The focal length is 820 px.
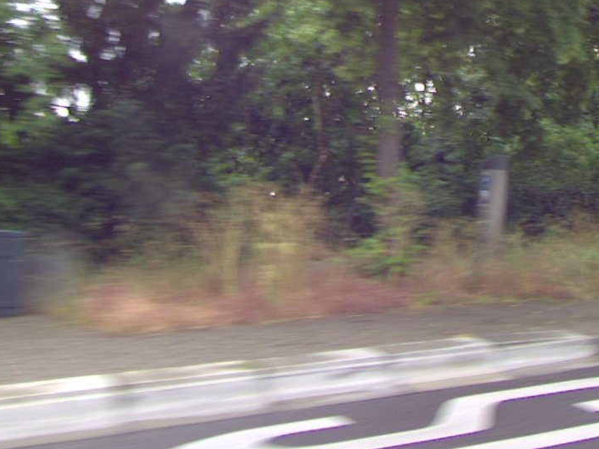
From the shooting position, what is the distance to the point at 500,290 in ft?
31.1

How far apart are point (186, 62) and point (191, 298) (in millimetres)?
5735

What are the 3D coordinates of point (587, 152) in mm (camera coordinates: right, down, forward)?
(6807, -1642, 19482)

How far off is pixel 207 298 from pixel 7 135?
241 inches

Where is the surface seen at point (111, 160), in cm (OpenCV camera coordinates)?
(-271, -89, 1178)

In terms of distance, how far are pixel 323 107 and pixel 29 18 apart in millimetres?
8088

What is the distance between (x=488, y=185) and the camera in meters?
12.9

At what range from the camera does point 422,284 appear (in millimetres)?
9169

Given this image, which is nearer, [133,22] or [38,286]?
[38,286]

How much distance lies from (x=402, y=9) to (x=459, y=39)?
1.76 meters

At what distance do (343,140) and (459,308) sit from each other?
1099 cm

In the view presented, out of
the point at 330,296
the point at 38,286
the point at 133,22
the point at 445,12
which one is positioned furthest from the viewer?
the point at 133,22

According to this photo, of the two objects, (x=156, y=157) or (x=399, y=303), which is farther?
(x=156, y=157)

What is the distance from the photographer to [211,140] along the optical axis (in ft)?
44.5

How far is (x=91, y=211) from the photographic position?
1124cm

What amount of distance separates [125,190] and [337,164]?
813 cm

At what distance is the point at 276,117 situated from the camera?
18478mm

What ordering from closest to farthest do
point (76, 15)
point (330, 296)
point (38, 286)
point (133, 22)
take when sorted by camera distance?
point (330, 296) < point (38, 286) < point (76, 15) < point (133, 22)

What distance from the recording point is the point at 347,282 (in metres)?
8.70

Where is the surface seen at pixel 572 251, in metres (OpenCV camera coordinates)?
(3.57, 0.33, 10.88)

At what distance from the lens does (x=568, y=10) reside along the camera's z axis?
34.4 feet

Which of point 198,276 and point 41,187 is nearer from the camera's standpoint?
point 198,276

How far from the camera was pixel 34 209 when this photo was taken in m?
10.7
